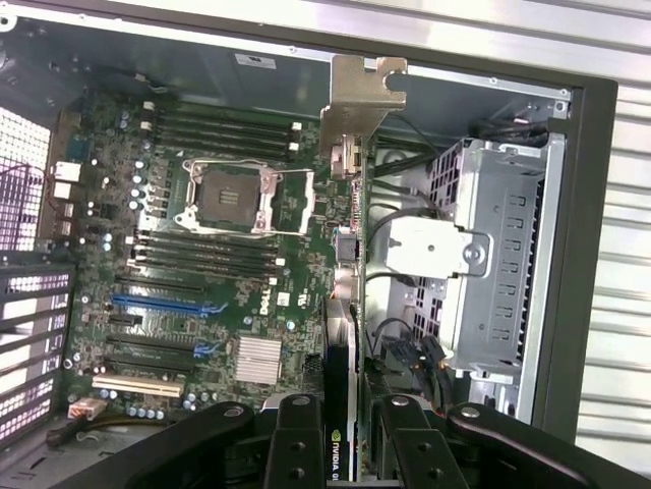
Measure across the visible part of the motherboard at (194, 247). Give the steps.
Real size ≈ 31.9 cm
Edges: (165, 418), (219, 107)
Apparent size = √((219 − 165)² + (418 − 107)²) = 316 px
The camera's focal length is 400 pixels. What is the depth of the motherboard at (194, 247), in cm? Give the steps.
Distance from the camera = focal length × real size ÷ apparent size = 400 × 31.9 ÷ 316 = 40.4 cm
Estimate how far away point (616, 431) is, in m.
0.431
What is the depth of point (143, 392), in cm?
39.4
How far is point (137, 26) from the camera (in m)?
0.261
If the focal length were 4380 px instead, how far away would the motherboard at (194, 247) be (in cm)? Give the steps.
Distance from the camera = focal length × real size ÷ apparent size = 4380 × 31.9 ÷ 316 = 442.2 cm
